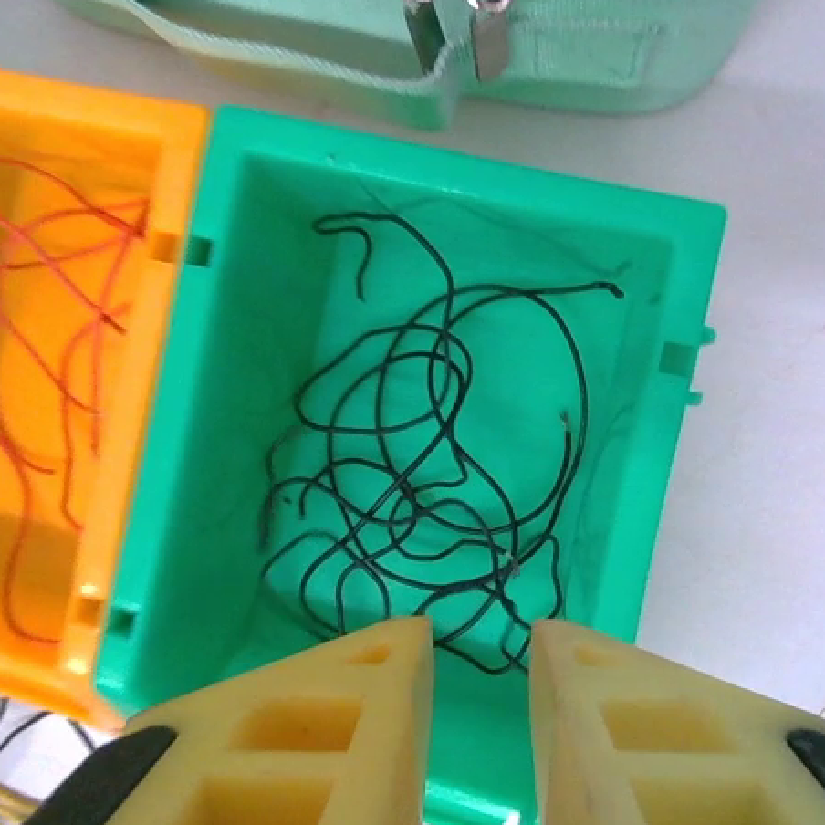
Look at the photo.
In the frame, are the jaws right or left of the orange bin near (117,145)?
Right
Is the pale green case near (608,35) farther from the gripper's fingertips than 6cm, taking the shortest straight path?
Yes
